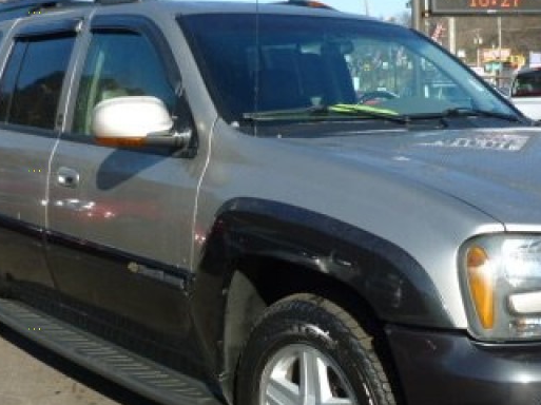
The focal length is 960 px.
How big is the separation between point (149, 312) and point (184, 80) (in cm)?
94

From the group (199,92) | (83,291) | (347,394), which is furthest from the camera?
(83,291)

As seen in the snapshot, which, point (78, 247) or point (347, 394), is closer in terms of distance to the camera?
point (347, 394)

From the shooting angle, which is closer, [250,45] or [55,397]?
[250,45]

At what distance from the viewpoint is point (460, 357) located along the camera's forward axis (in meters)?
2.67

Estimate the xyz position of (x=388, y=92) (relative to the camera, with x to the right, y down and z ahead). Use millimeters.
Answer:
(526, -492, 4253)

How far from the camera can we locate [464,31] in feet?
172

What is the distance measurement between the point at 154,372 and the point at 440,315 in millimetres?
1634

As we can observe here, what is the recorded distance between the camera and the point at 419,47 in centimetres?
470

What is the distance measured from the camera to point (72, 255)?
4410mm

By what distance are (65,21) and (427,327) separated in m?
2.79

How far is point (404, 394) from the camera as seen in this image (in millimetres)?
2820

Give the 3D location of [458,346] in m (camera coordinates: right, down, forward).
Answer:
(0.53, 0.41, 2.68)

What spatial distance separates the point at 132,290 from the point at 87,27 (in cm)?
133

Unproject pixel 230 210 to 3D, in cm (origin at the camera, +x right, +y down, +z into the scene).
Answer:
(-14, 3, 340)

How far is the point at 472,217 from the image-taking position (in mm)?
2735

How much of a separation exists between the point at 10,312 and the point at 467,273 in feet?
10.4

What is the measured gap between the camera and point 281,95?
12.8 ft

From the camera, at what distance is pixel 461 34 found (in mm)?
53063

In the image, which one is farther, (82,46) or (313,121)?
(82,46)

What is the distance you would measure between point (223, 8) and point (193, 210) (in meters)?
1.15

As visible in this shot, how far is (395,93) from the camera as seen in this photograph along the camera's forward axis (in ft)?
14.0

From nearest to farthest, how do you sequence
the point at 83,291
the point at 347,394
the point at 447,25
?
the point at 347,394, the point at 83,291, the point at 447,25
